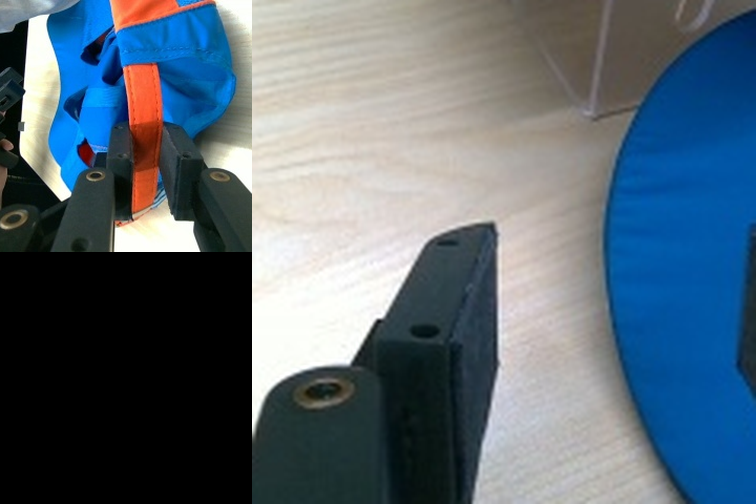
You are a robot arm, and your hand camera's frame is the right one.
Does the blue brim @ (716, 190) lie beyond 10 in of the camera? Answer: no
how far away is the surface at (442, 208) from the camera in this shot
Round it. Answer: approximately 8 in
Find the depth of the surface at (512, 116). Round it. Answer: approximately 8 in
Which is further into the scene, the surface at (278, 49) or the surface at (635, 196)? Answer: the surface at (278, 49)
Please tell me the depth of the surface at (266, 416) as seen from the camera. Round it. Answer: approximately 3 in
Tell me how far it is between the surface at (278, 49) and the blue brim @ (716, 190). Round it. Answer: approximately 6 in
Report the depth value at the surface at (591, 470). Round it. Answer: approximately 6 in
Checking: how far is the surface at (694, 278) from my camera right now? Round it. Answer: approximately 7 in
